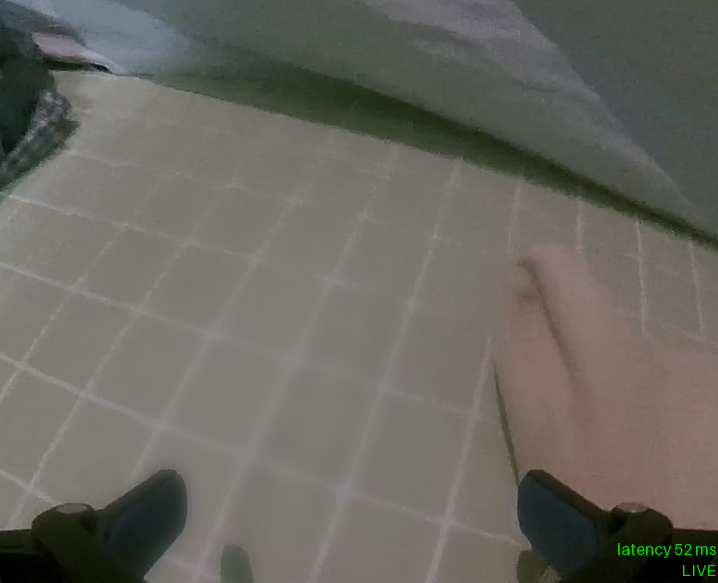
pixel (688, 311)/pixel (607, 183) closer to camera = Pixel (688, 311)
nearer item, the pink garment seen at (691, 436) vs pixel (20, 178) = The pink garment seen at (691, 436)
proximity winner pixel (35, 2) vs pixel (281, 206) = Pixel (281, 206)
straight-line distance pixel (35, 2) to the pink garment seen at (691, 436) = 0.519 m
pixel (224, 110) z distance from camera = 0.347 m
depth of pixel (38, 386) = 0.210 m
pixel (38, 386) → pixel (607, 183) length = 0.319 m
